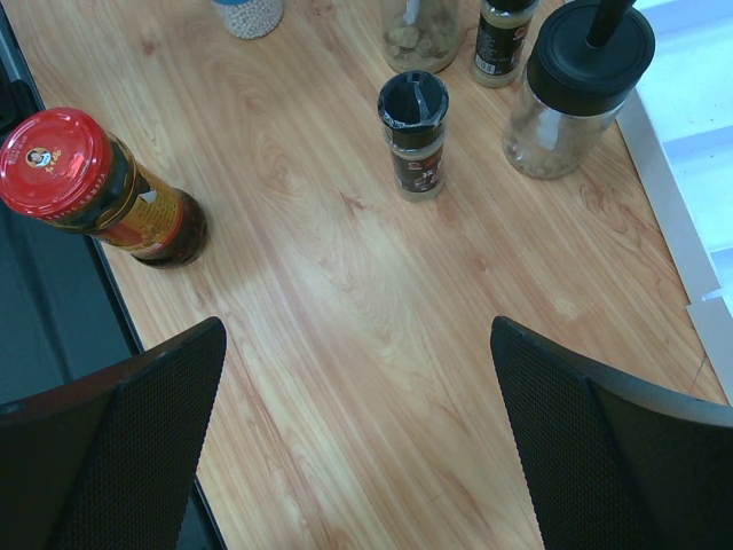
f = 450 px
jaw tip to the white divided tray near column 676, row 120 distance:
329 mm.
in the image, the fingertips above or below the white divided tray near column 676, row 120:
Below.
